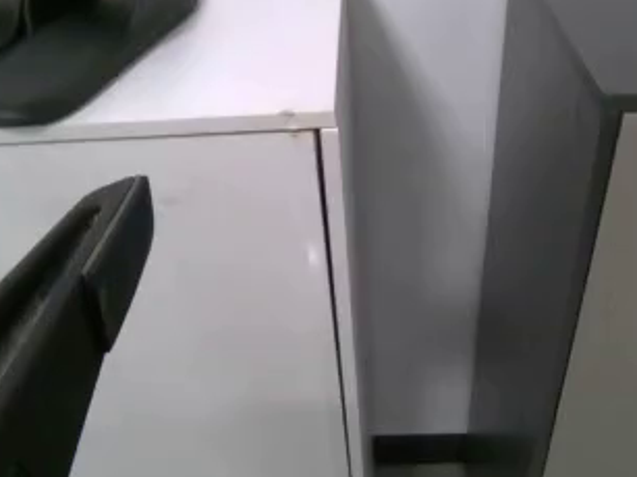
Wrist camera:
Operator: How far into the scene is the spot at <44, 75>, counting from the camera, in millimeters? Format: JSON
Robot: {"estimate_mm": 474}
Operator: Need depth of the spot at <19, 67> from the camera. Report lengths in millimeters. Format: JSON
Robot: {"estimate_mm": 484}
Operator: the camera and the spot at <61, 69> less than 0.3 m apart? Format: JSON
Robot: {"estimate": false}
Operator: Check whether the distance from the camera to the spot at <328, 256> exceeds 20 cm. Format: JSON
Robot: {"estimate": true}
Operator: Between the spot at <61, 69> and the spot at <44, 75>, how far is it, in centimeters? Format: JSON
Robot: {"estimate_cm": 1.2}
